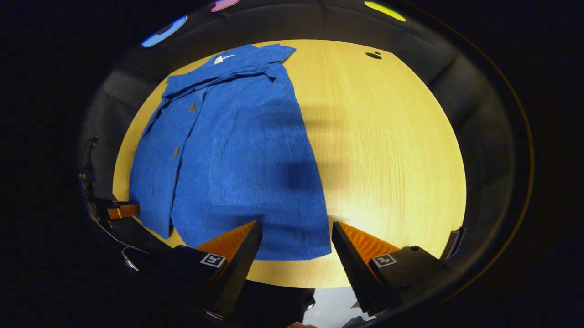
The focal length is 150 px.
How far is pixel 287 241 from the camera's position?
0.501 ft

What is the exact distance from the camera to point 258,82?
0.752 ft

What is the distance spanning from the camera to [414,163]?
16.8cm

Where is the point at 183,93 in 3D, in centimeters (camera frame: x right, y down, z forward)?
(-27.7, -21.4, 24.3)

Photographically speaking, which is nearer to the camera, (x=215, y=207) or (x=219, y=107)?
(x=215, y=207)

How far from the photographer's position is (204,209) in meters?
0.172

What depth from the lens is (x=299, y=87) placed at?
0.756 ft

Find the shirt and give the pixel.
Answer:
[237, 154]

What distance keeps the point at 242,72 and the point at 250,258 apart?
1.167 feet

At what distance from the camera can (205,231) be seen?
162mm

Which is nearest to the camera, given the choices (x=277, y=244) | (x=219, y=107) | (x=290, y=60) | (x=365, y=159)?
(x=277, y=244)

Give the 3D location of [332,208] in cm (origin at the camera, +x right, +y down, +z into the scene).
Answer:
(4.7, 5.6, 16.3)

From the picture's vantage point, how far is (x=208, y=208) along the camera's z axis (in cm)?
17.2

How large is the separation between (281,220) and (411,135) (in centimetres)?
25.2

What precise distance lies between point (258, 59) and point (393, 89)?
322 millimetres

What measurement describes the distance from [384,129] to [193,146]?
314mm

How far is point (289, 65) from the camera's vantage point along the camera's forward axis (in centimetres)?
26.0

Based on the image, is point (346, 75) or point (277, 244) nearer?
point (277, 244)
